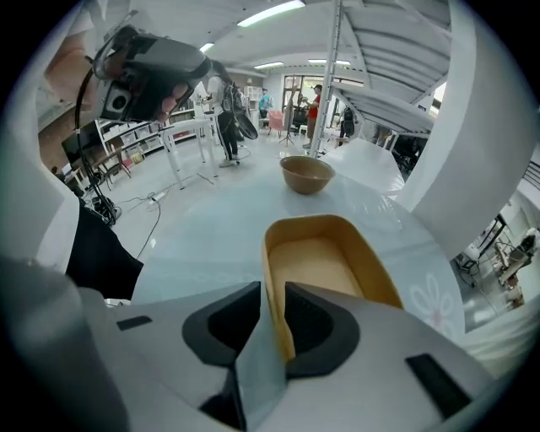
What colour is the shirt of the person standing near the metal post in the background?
The person's shirt is red.
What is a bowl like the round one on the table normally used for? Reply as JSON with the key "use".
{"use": "holding food"}
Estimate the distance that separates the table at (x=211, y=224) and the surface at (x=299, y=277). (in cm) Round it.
My estimate is 15 cm.
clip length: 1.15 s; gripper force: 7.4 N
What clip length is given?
1.15 s
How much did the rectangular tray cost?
Can't tell from the photo.
